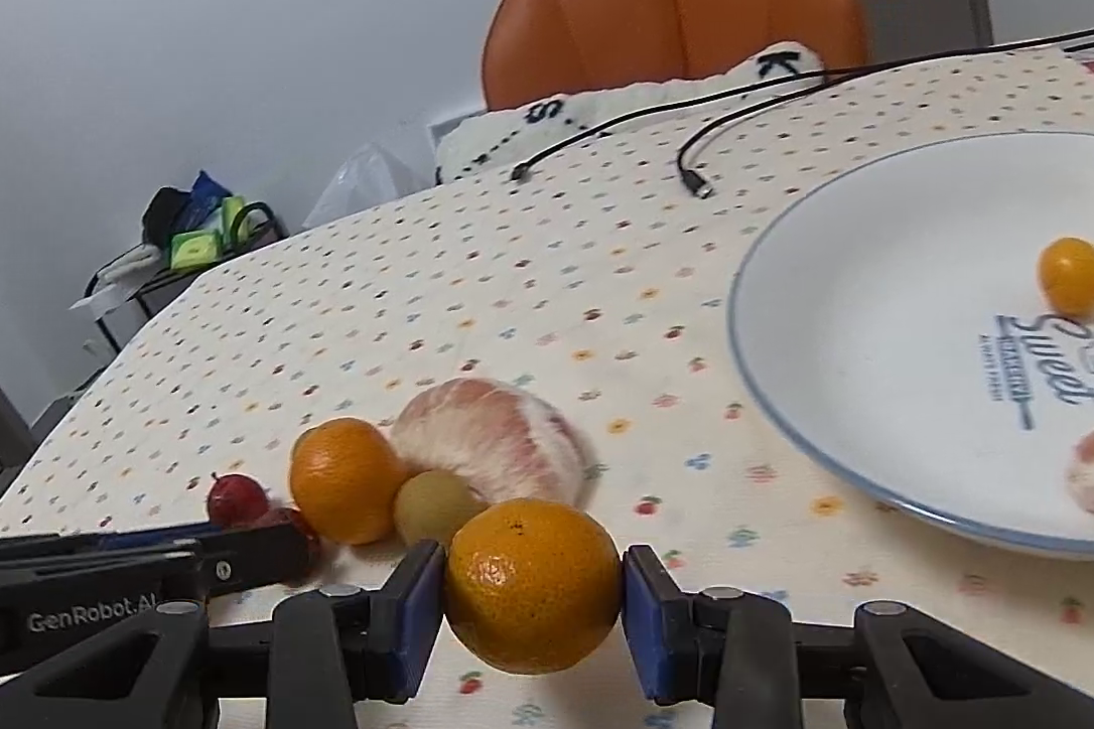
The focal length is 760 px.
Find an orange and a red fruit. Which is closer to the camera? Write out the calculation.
Orange: pixel (535, 575), depth ~ 12.6 cm
Red fruit: pixel (239, 502), depth ~ 27.0 cm
Compare the depths: 12.6 < 27.0
Closer: orange
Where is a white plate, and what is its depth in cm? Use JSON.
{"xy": [887, 307], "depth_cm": 23.9}
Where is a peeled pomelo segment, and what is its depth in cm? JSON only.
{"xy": [479, 429], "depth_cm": 24.9}
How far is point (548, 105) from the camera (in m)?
0.822
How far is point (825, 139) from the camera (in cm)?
39.5
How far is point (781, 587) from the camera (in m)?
0.179
